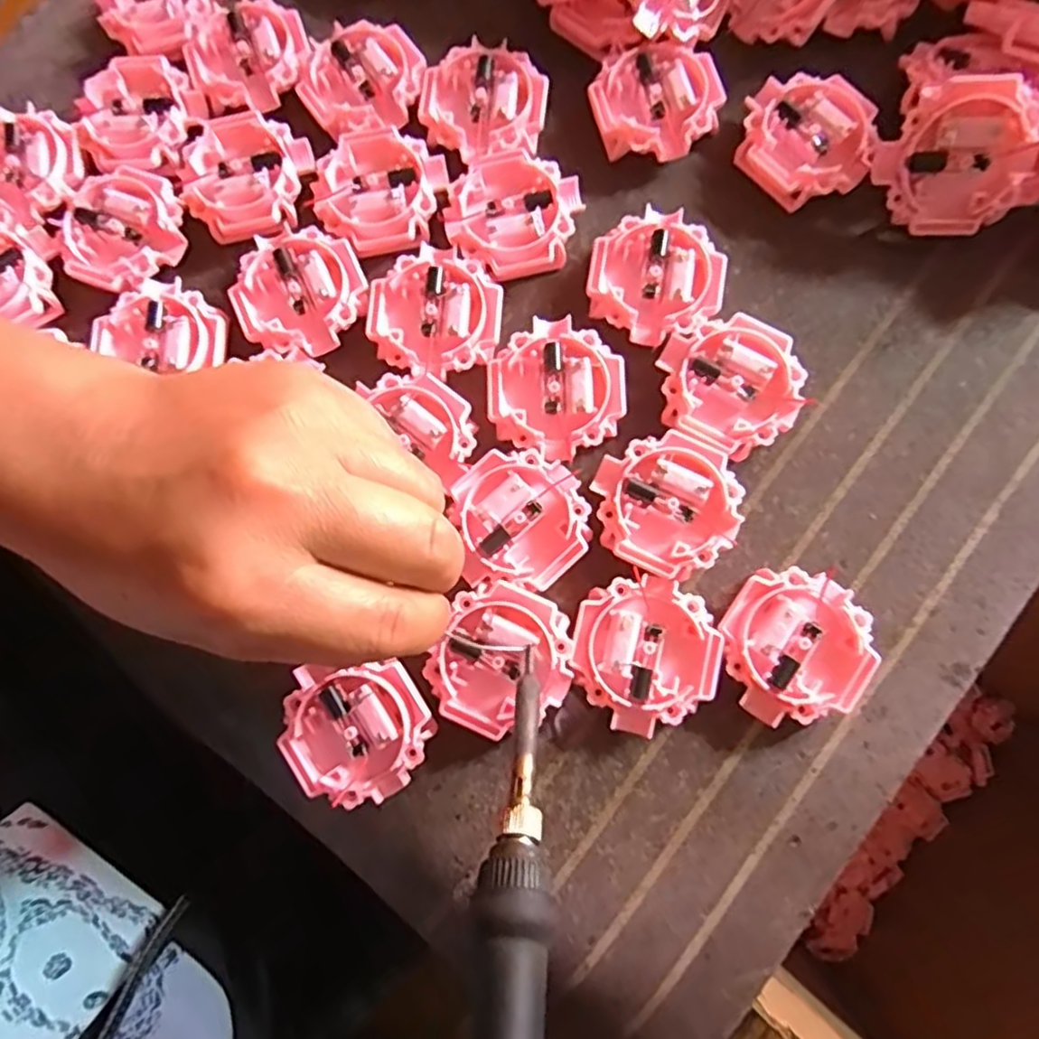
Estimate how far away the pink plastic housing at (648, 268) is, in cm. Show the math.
Opposite edges: (647, 205), (647, 347)
True size: about 5.7 cm
Size in the image = 347 - 205 = 142 px
Focal length: about 670 px
Distance = focal length * true size / size in the image = 670 * 5.7 / 142 = 26.9 cm
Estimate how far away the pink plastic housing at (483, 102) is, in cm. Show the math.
Opposite edges: (418, 102), (547, 101)
True size: about 5.5 cm
Size in the image = sqrt((547 - 418)^2 + (102 - 101)^2) = 129 px
Distance = focal length * true size / size in the image = 670 * 5.5 / 129 = 28.6 cm
